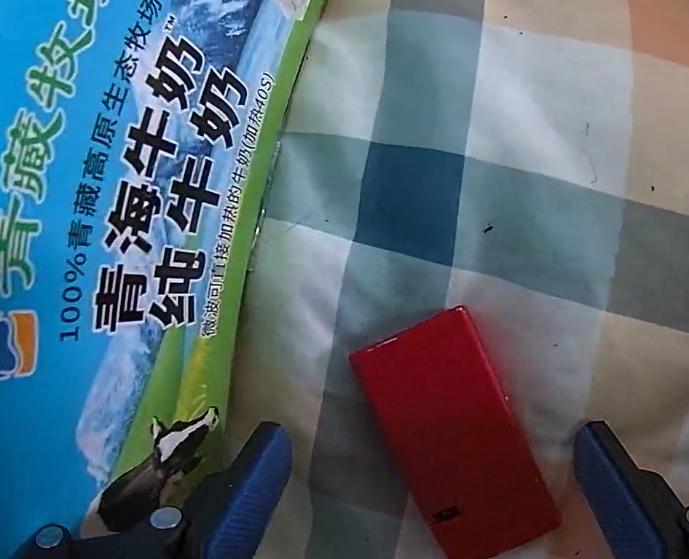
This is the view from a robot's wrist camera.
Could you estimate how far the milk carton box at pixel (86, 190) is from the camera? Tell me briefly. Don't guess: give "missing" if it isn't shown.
Around 7.6 cm.
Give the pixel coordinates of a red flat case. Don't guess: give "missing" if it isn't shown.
(454, 437)
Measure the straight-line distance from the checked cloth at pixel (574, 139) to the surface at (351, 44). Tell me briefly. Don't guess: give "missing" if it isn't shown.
Estimated: 7.5 cm.
